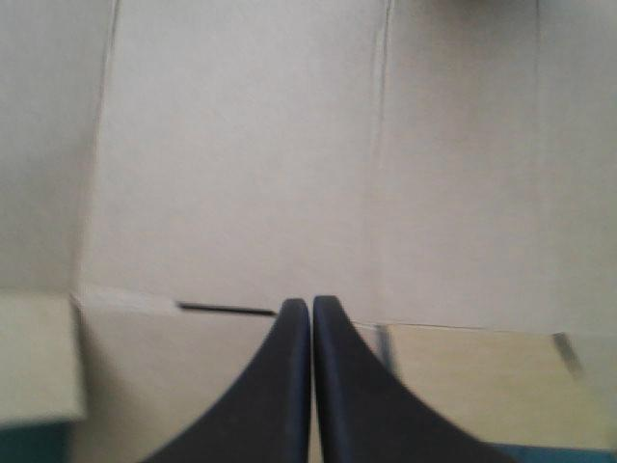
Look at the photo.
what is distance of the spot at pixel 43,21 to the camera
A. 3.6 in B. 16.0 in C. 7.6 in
B

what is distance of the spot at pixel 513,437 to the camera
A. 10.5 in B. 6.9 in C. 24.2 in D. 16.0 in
A

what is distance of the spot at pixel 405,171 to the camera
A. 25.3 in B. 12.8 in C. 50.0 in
B

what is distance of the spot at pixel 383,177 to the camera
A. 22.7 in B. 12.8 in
B

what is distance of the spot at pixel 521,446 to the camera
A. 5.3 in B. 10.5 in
B

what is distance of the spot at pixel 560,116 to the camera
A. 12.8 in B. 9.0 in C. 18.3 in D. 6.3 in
A

